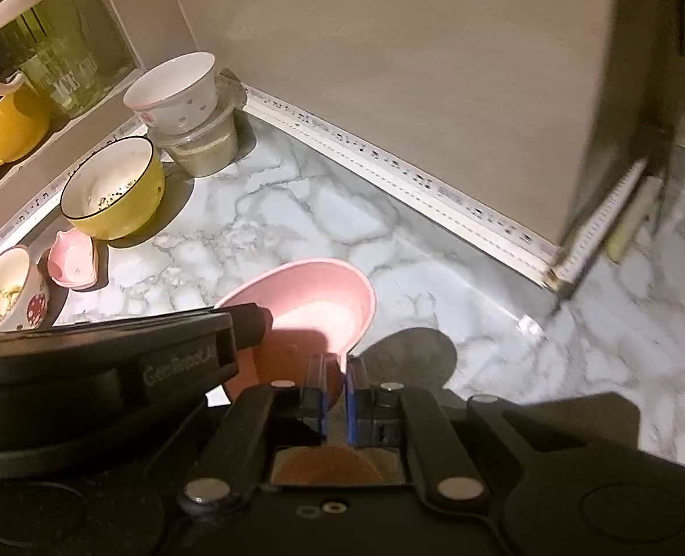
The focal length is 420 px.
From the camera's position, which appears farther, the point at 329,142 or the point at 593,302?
the point at 329,142

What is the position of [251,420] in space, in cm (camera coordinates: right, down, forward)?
(-1.8, 2.9, 8.2)

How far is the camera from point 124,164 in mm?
473

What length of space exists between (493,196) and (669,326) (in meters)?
0.20

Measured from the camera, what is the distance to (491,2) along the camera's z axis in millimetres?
171

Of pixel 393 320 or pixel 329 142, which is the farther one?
pixel 329 142

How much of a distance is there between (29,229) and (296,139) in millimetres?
360

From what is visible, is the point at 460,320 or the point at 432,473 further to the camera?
the point at 460,320

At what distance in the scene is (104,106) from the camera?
443 mm

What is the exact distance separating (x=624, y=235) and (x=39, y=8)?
0.65 m

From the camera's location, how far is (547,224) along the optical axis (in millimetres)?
258

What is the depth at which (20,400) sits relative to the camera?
5.3cm

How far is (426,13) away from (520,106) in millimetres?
75

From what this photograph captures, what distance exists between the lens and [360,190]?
0.39 m

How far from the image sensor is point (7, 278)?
1.376ft

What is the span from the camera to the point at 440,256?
0.36m

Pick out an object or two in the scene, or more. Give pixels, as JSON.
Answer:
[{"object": "mushroom-print cup", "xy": [7, 297]}]

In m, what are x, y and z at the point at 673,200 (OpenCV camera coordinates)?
(0.344, -0.078, 0.344)
